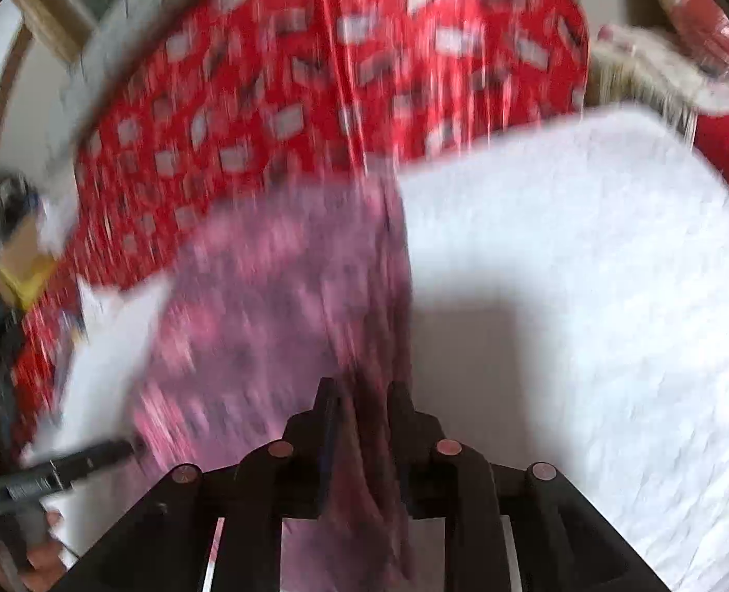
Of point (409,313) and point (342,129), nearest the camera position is point (409,313).
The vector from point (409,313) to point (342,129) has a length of twenty-five centimetres.
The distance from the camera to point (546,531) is five centimetres.
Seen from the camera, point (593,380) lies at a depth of eleven centimetres.
